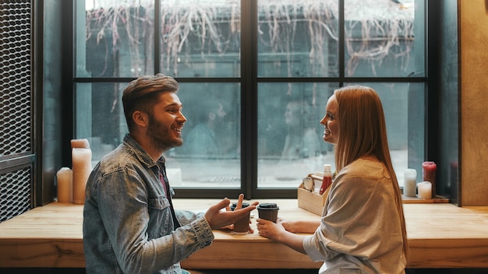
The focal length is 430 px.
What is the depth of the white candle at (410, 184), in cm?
268.4
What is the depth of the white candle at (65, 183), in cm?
258.6
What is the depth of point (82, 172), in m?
2.54
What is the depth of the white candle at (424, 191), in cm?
261.1
